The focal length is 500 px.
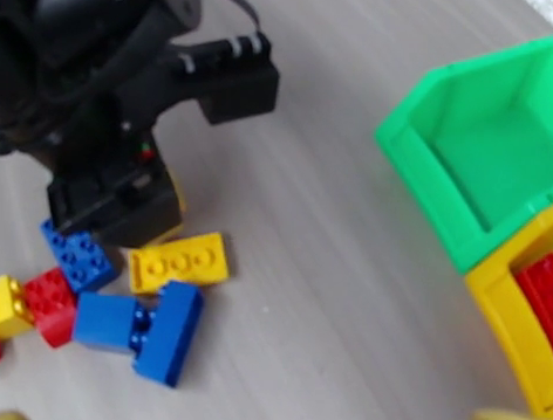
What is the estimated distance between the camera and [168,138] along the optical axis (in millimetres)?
382

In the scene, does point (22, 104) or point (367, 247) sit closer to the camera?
point (22, 104)

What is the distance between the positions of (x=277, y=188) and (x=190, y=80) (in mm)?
129

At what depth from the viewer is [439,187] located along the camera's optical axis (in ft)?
1.017

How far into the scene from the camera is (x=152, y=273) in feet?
1.038

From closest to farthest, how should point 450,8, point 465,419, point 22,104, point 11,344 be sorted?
1. point 22,104
2. point 465,419
3. point 11,344
4. point 450,8

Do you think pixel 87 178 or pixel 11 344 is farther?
pixel 11 344

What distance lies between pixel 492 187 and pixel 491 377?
146 mm

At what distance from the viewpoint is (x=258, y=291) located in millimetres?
323

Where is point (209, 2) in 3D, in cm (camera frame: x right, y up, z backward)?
(-6.7, 20.9, -46.1)

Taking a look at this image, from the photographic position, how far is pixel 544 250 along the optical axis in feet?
1.038

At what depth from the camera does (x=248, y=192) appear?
358mm

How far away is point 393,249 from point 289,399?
4.90 inches

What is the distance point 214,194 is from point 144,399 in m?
0.155

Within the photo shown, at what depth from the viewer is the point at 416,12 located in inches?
17.86

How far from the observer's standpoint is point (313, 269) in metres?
0.330

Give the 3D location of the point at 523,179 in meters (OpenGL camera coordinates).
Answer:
(0.200, 0.024, -0.358)
